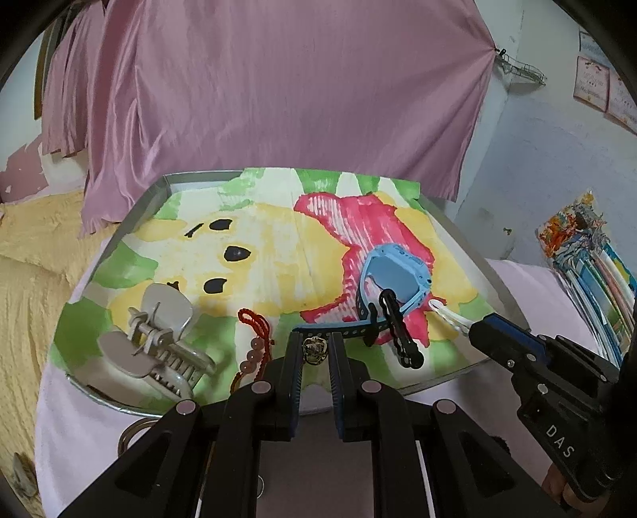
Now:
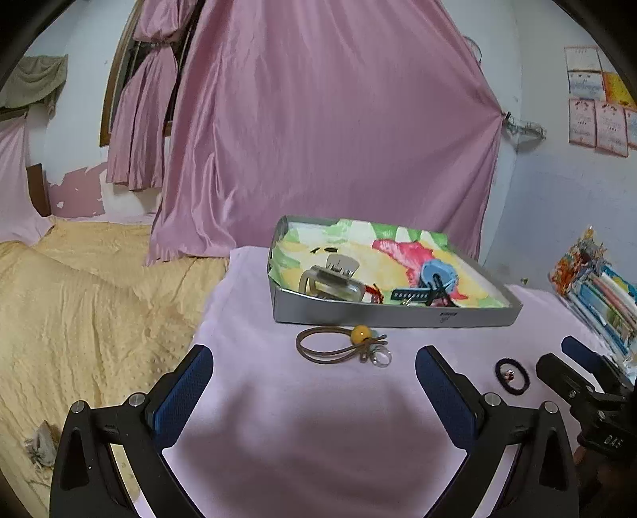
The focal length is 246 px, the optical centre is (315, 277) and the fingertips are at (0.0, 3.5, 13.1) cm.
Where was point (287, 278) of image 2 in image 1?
[117, 313]
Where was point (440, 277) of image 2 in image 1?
[395, 297]
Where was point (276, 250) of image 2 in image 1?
[120, 250]
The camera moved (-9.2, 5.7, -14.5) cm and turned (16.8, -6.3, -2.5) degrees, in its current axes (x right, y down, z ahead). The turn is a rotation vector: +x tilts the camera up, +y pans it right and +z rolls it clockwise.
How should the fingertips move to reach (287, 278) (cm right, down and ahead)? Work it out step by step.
Same point in image 1: (117, 313)
Lens distortion: too large to triangulate
Estimated depth ≈ 27.7 cm
Right of the camera = (x − centre x) × depth / focal length = (287 − 315) × 27.7 / 246 = -3.2 cm
Down from the camera = (y − centre y) × depth / focal length = (278 − 277) × 27.7 / 246 = 0.1 cm
From the fingertips = (right, down, depth) − fingertips = (-3.2, 0.1, 27.7) − (0.0, 3.5, 13.1) = (-3.2, -3.4, 14.6) cm
Between the fingers? no
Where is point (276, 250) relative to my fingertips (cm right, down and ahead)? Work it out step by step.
Same point in image 1: (120, 250)
Lens distortion: too large to triangulate
Estimated depth ≈ 30.5 cm
Right of the camera ≈ -4.9 cm
Down from the camera ≈ -3.5 cm
From the fingertips = (right, down, depth) − fingertips = (-4.9, -3.5, 30.5) − (0.0, 3.5, 13.1) = (-4.9, -7.0, 17.4) cm
Between the fingers? no
